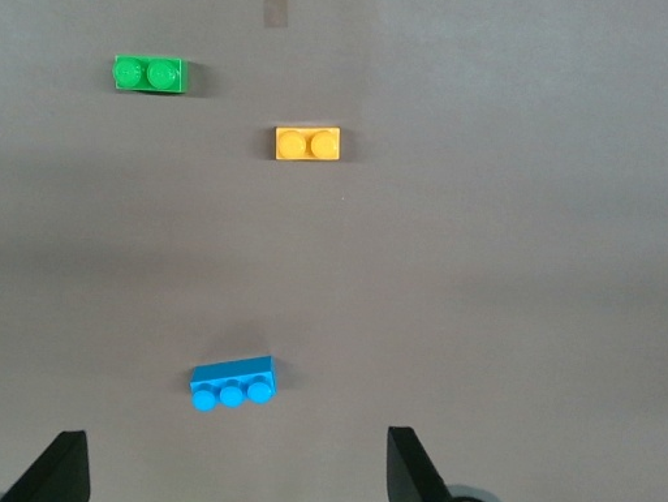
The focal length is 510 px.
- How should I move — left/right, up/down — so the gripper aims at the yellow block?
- 3.6 cm to the right; 13.4 cm up
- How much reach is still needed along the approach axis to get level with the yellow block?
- 34.2 cm
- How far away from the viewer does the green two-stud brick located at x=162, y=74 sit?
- 46.6 cm
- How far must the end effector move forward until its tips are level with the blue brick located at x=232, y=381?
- 40.5 cm
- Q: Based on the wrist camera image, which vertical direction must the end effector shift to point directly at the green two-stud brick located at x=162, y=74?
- up
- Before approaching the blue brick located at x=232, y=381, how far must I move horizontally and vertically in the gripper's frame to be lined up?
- 3.6 cm to the left; 12.8 cm down
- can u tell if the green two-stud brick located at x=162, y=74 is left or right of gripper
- left
